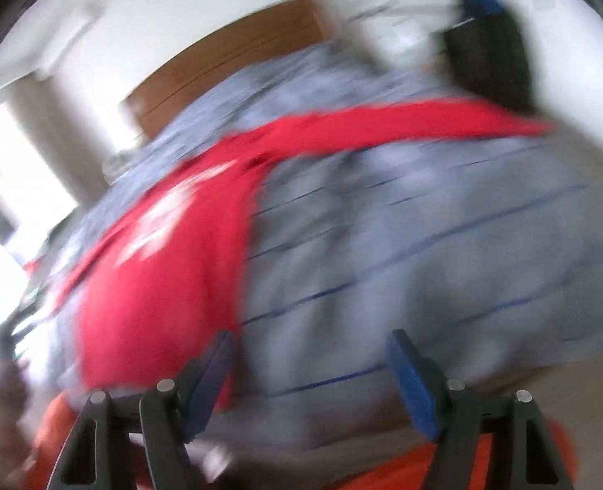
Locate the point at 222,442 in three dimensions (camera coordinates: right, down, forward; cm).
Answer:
(-6.9, 16.5, 16.1)

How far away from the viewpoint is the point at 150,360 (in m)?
0.184

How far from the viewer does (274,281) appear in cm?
17.2

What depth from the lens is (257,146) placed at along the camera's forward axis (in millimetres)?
372

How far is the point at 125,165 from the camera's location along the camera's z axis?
6.444ft

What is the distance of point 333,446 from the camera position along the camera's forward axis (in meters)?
0.129

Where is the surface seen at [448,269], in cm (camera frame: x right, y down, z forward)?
(7.6, 1.1, 11.6)

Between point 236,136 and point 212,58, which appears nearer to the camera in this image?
point 236,136

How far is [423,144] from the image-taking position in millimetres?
196

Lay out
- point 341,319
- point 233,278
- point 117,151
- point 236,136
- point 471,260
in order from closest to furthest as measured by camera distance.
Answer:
point 471,260, point 341,319, point 233,278, point 236,136, point 117,151

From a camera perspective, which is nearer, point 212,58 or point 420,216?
point 420,216

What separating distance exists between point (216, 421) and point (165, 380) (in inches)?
5.44

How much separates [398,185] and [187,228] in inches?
8.57

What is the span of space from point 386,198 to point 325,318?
104mm

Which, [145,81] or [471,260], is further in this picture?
[145,81]

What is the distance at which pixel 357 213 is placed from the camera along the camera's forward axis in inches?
7.52

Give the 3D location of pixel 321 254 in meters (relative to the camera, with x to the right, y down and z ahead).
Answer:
(0.013, 0.006, 0.166)

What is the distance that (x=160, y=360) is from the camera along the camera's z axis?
0.589ft

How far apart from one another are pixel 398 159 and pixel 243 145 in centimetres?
30.0

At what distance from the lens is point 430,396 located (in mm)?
60

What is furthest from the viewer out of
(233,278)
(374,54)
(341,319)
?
(374,54)

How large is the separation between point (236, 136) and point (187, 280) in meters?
0.365

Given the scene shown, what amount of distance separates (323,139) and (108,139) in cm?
275.2
